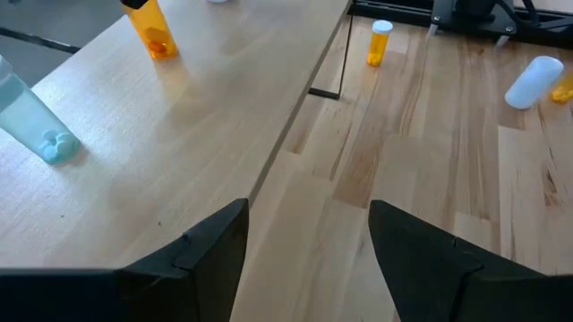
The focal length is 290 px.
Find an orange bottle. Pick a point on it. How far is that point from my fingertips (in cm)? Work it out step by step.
Where the fingertips would meet: pixel (315, 214), depth ≈ 11.0 cm
Orange bottle: pixel (164, 44), depth ≈ 22.7 cm
Ahead = object depth − fingertip depth = 22.7 − 11.0 = 11.7 cm
Right of the fingertips ≈ -10.8 cm
Down from the fingertips ≈ -11.3 cm
Straight-line distance = √(ahead² + right² + down²) = √(11.7² + (-10.8)² + (-11.3)²) = 19.5 cm
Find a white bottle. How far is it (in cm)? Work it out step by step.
Location: (542, 72)
Edges: (522, 72), (545, 91)
Size in the image = √((545 − 522)² + (91 − 72)²) = 30 px
Actual size ≈ 3.6 cm
Distance from the camera = focal length × actual size / size in the image = 290 × 3.6 / 30 = 34.8 cm
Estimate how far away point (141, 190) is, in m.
0.163
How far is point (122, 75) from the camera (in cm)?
22.1
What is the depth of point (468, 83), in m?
0.413
